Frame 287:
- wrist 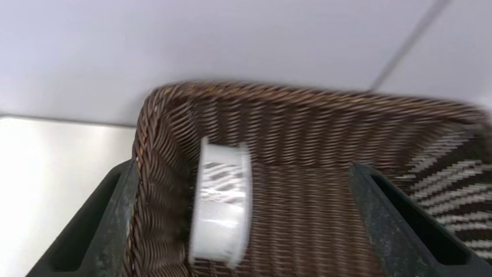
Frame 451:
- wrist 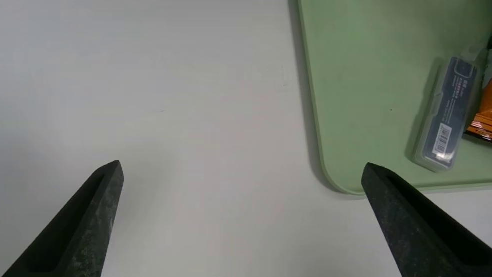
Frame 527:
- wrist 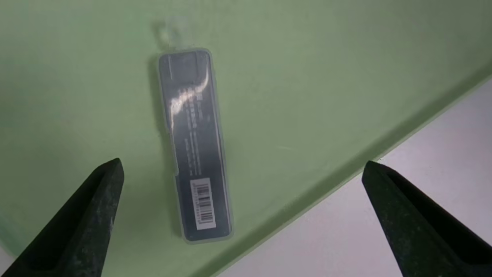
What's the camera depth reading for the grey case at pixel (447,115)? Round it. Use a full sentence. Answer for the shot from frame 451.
In camera coordinates, the grey case at pixel (447,115) has a depth of 0.32 m.
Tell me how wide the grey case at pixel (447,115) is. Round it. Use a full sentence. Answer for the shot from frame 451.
Width-wise, the grey case at pixel (447,115) comes in at 0.04 m.
